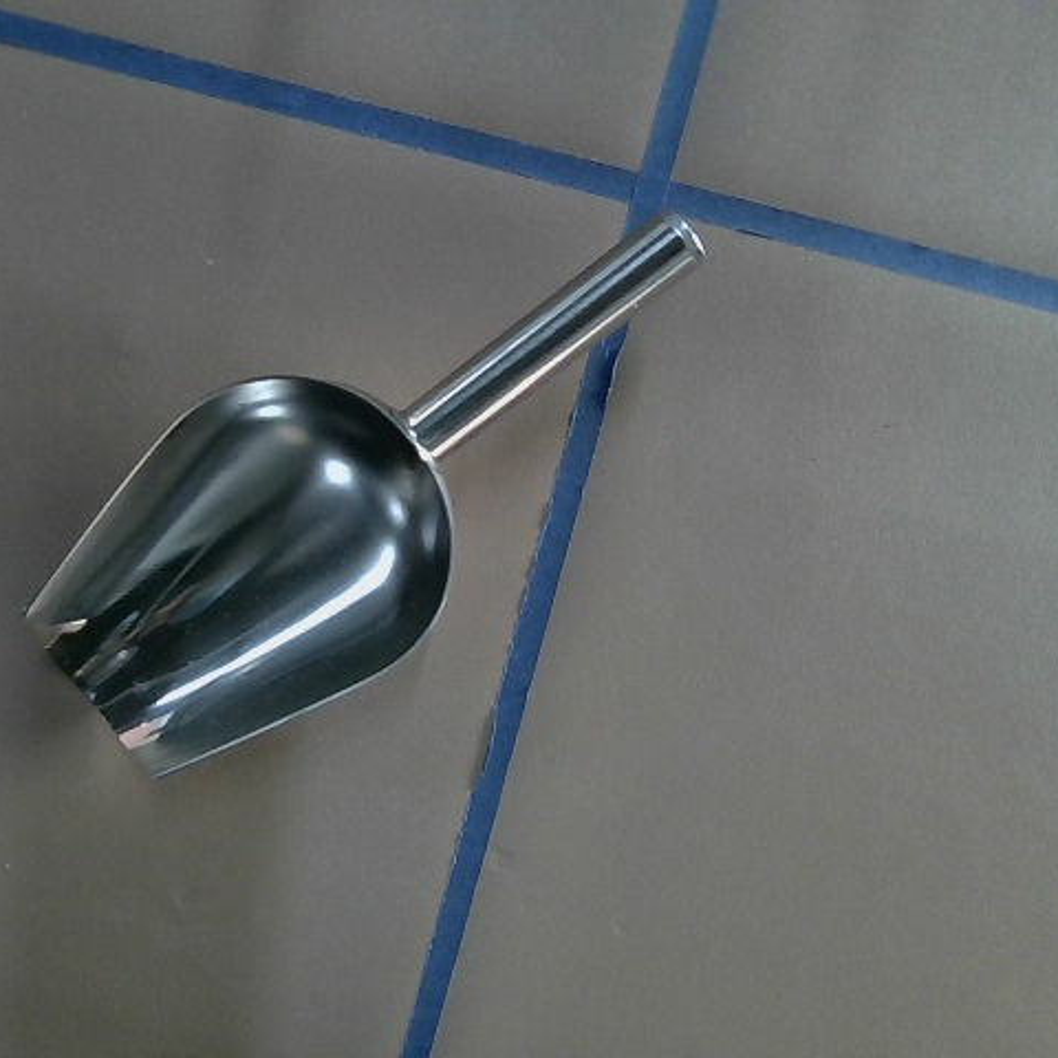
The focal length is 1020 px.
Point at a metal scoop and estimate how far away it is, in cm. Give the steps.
Pixel: (265, 563)
Edges: (79, 685), (702, 249)
Size in pixels = sqrt((702 - 79)^2 + (685 - 249)^2) = 760 px
Physical size: about 24.0 cm
Depth = focal length * physical size / size in pixels = 1020 * 24.0 / 760 = 32.2 cm
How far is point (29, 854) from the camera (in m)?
0.357
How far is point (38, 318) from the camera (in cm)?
33.9
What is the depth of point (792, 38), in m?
0.326
